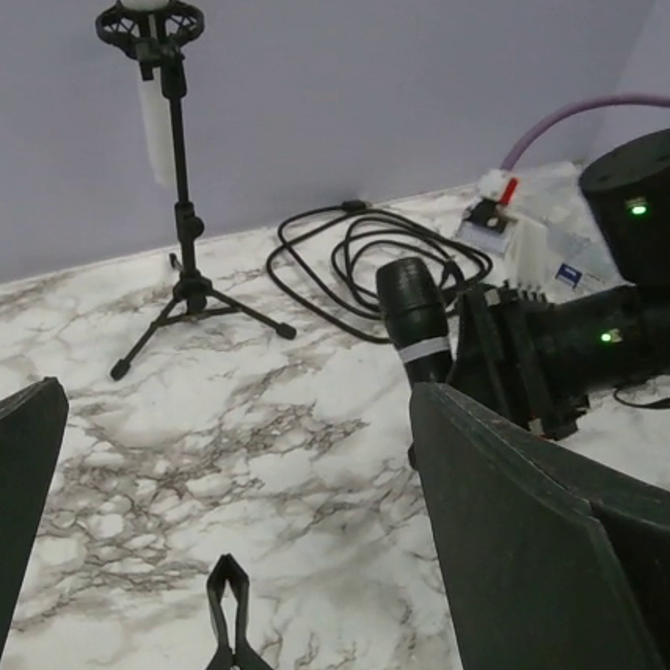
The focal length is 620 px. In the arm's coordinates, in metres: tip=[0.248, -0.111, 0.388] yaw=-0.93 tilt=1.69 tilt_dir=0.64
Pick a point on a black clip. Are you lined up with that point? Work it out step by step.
Black clip: pixel (237, 669)
Going straight down, the gripper lands at: (241, 637)
Error right in the image: about -0.001 m
Error up in the image: about -0.013 m
Image right, in the arm's axes = (cos(yaw), sin(yaw)) = (cos(-0.93), sin(-0.93)) = (0.598, -0.802)
Image up, in the arm's axes = (-sin(yaw), cos(yaw)) = (0.802, 0.598)
Move = error right * image right + error up * image up = -0.001 * (0.598, -0.802) + (-0.013) * (0.802, 0.598) = (-0.011, -0.007) m
Goal = tip + move = (0.248, -0.111) + (-0.011, -0.007) = (0.237, -0.118) m
Distance to move = sqrt((-0.011)^2 + (-0.007)^2) = 0.013 m
Lined up (within 0.02 m)? 0.013 < 0.02, so yes
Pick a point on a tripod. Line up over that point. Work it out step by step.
Tripod: pixel (154, 47)
Going straight down, the gripper lands at: (241, 637)
Error right in the image: about -0.082 m
Error up in the image: about 0.413 m
Image right, in the arm's axes = (cos(yaw), sin(yaw)) = (cos(-0.93), sin(-0.93)) = (0.598, -0.802)
Image up, in the arm's axes = (-sin(yaw), cos(yaw)) = (0.802, 0.598)
Move = error right * image right + error up * image up = -0.082 * (0.598, -0.802) + 0.413 * (0.802, 0.598) = (0.282, 0.313) m
Goal = tip + move = (0.248, -0.111) + (0.282, 0.313) = (0.530, 0.202) m
Distance to move = sqrt(0.282^2 + 0.313^2) = 0.421 m
Already lined up (within 0.02 m)? 0.421 >= 0.02, so no
